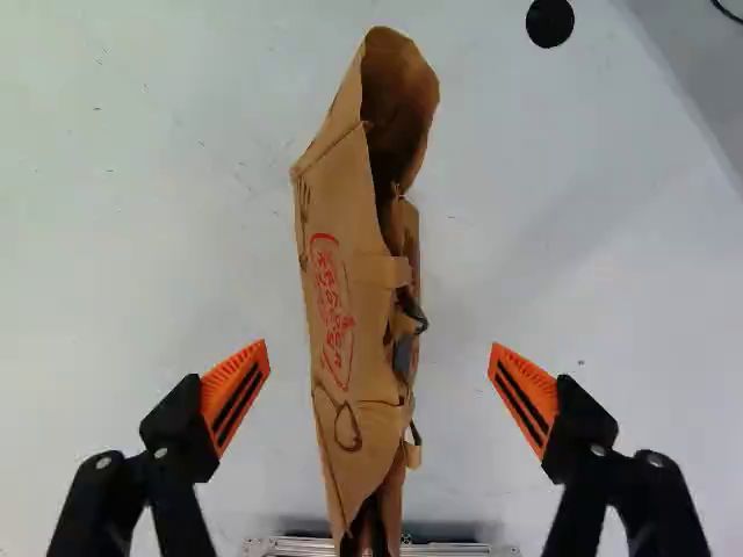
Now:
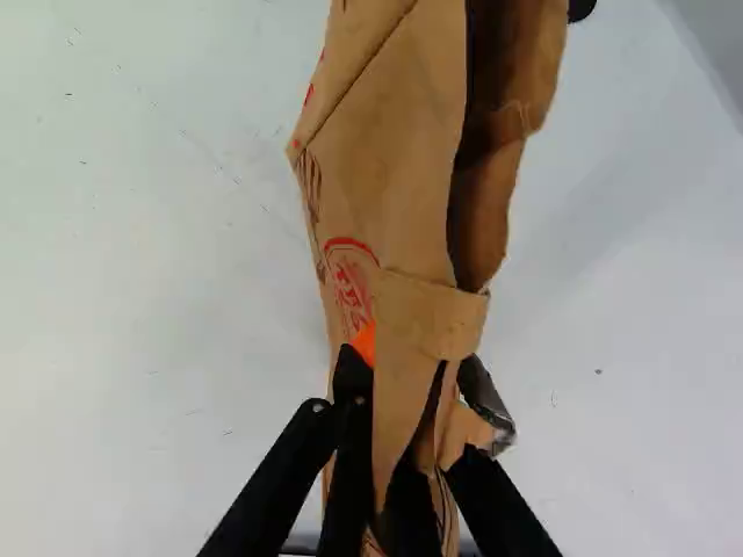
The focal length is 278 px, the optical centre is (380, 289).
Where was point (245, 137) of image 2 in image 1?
[259, 149]
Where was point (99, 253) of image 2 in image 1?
[123, 252]
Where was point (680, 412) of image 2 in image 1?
[660, 403]
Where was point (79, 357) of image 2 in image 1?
[101, 349]
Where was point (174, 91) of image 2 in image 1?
[196, 107]
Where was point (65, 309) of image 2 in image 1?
[89, 304]
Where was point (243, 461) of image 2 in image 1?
[251, 447]
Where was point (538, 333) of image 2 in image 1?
[524, 327]
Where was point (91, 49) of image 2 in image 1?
[119, 67]
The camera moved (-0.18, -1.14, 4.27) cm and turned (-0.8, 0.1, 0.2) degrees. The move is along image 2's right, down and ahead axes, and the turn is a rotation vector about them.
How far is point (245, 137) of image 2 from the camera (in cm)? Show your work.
Match in image 1: (259, 149)
Lens distortion: small
Without the rotation = (259, 149) rotated by (0.8, -0.1, -0.2) degrees = (257, 144)
Disparity in x = 257 − 245 = 12 px
Pixels from centre = 257 − 380 = -123 px
Depth = (focal length × move right − pixels from centre × move ahead) ÷ disparity = (278 × (-0.18) − (-123) × 4.27) ÷ 12 = (-50.04 − (-525.21)) ÷ 12 = 475.17 ÷ 12 = 39.6 cm
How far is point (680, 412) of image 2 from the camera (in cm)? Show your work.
Match in image 1: (660, 403)
Lens distortion: too large to triangulate
Estimated depth ≈ 49.2 cm
